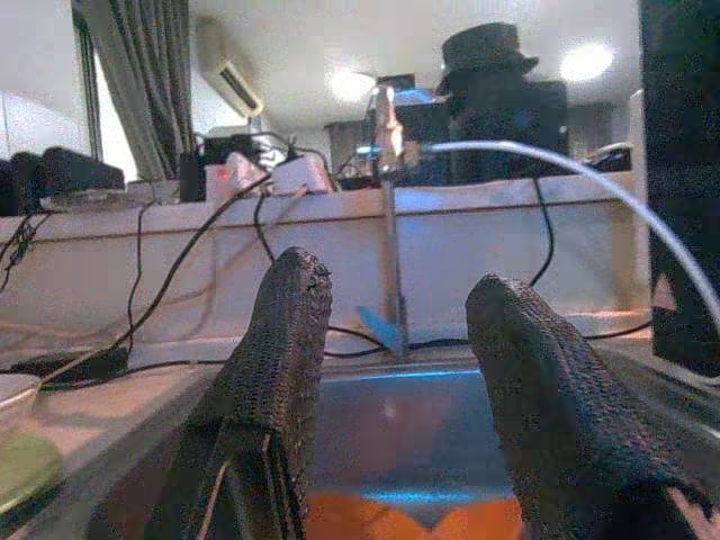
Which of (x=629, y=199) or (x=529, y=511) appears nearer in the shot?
(x=529, y=511)

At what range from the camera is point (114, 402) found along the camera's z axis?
0.53 m

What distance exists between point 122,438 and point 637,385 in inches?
19.56

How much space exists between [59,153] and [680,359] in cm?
90.2

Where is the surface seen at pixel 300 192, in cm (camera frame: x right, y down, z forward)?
(-8.4, -10.5, 61.2)

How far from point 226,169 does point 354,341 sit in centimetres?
33.1

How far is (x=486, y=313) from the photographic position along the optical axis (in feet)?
0.31

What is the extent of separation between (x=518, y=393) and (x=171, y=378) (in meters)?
0.59

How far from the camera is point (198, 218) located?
25.53 inches

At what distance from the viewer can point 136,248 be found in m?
0.67

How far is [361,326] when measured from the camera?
0.67m

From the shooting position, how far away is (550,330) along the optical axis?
0.250 feet

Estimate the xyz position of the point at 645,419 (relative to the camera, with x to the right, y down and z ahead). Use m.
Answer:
(0.038, 0.020, 0.061)

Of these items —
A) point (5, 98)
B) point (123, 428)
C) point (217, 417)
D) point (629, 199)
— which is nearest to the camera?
point (217, 417)

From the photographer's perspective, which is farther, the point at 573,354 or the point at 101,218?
the point at 101,218

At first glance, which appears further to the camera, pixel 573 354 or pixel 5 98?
pixel 5 98

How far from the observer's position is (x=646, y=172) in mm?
518

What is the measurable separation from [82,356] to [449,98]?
709mm

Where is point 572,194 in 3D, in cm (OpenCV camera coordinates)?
(28.9, -10.7, 63.0)

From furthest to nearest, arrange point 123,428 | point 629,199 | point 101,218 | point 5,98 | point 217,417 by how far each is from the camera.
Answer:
point 5,98
point 101,218
point 123,428
point 629,199
point 217,417

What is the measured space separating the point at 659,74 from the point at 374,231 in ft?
1.25

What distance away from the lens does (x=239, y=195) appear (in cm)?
64.6

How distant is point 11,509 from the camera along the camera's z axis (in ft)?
0.99
